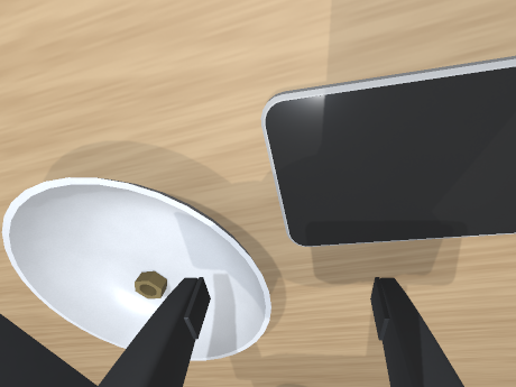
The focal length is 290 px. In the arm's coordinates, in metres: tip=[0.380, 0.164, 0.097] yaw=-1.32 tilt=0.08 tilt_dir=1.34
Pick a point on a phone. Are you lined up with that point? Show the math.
Phone: pixel (449, 150)
Where the gripper would land: (294, 253)
Error right in the image ≈ 0.065 m
Error up in the image ≈ 0.065 m
Image right, in the arm's axes = (cos(yaw), sin(yaw)) = (cos(-1.32), sin(-1.32)) = (0.248, -0.969)
Image up, in the arm's axes = (-sin(yaw), cos(yaw)) = (0.969, 0.248)
Move = error right × image right + error up × image up = 0.065 × (0.248, -0.969) + 0.065 × (0.969, 0.248) = (0.079, -0.047) m
Target = tip + move = (0.380, 0.164) + (0.079, -0.047) = (0.459, 0.117) m
Distance to move = √(0.079² + (-0.047)²) = 0.092 m
Lined up (within 0.02 m)? 0.092 ≥ 0.02, so no
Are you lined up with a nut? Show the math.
Nut: pixel (153, 281)
Where the gripper would land: (294, 253)
Error right in the image ≈ -0.085 m
Error up in the image ≈ -0.017 m
Image right, in the arm's axes = (cos(yaw), sin(yaw)) = (cos(-1.32), sin(-1.32)) = (0.248, -0.969)
Image up, in the arm's axes = (-sin(yaw), cos(yaw)) = (0.969, 0.248)
Move = error right × image right + error up × image up = -0.085 × (0.248, -0.969) + (-0.017) × (0.969, 0.248) = (-0.038, 0.078) m
Target = tip + move = (0.380, 0.164) + (-0.038, 0.078) = (0.342, 0.242) m
Distance to move = √((-0.038)² + 0.078²) = 0.087 m
Lined up (within 0.02 m)? 0.087 ≥ 0.02, so no
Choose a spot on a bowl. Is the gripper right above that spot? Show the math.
Bowl: pixel (126, 240)
Where the gripper would land: (294, 253)
Error right in the image ≈ -0.096 m
Error up in the image ≈ 0.008 m
Image right, in the arm's axes = (cos(yaw), sin(yaw)) = (cos(-1.32), sin(-1.32)) = (0.248, -0.969)
Image up, in the arm's axes = (-sin(yaw), cos(yaw)) = (0.969, 0.248)
Move = error right × image right + error up × image up = -0.096 × (0.248, -0.969) + 0.008 × (0.969, 0.248) = (-0.016, 0.095) m
Target = tip + move = (0.380, 0.164) + (-0.016, 0.095) = (0.364, 0.259) m
Distance to move = √((-0.016)² + 0.095²) = 0.096 m
Lined up (within 0.02 m)? 0.096 ≥ 0.02, so no
